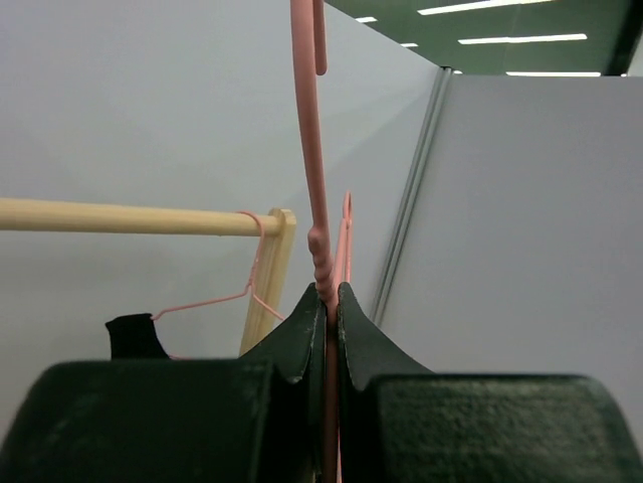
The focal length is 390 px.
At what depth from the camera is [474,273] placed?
0.934 metres

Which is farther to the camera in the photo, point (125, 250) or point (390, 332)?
point (390, 332)

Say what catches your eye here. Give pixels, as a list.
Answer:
- hanger [309, 151]

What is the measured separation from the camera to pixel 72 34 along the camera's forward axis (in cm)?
51.3

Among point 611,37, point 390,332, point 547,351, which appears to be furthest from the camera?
point 611,37

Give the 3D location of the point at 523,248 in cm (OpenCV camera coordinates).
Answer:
(42.8, 1.3, 84.7)

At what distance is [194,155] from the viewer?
2.189 feet

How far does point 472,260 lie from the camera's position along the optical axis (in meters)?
0.937

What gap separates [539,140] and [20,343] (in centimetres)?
101.9

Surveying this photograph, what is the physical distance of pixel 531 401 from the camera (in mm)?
32

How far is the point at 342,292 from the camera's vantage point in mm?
130

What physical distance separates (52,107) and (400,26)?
2777mm

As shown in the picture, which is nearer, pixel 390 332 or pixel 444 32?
pixel 390 332

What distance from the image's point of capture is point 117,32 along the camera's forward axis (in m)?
0.541

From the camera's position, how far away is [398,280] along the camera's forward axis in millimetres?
1104

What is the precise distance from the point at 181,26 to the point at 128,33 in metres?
0.079

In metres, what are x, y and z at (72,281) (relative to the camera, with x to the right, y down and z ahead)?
(-0.400, 0.061, 0.612)

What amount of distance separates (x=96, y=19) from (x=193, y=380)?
2.142 feet
